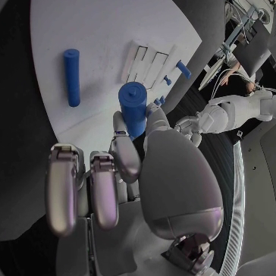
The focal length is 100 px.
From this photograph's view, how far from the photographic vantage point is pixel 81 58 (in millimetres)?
84

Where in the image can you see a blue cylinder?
[133,108]

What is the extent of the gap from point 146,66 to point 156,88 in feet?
0.379

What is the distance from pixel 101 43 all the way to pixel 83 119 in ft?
0.324

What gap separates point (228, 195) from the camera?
1.214 metres

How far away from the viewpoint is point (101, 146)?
26.4 centimetres

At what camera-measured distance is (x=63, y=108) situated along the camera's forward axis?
0.107 meters

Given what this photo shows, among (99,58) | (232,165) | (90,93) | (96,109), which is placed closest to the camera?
(99,58)

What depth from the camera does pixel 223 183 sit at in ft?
4.131

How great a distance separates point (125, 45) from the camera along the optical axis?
0.110m

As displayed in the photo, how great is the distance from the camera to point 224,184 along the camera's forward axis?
125.3 centimetres

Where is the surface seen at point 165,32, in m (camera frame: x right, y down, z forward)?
(0.044, -0.141, 0.132)

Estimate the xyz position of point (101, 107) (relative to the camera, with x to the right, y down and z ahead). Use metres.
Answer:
(-0.062, -0.042, 0.167)

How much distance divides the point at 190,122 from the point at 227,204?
5.504 ft

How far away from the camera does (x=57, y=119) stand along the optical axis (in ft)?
0.355

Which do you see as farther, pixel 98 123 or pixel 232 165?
pixel 232 165

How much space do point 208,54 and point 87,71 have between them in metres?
0.596

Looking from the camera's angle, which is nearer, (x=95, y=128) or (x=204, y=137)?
(x=95, y=128)
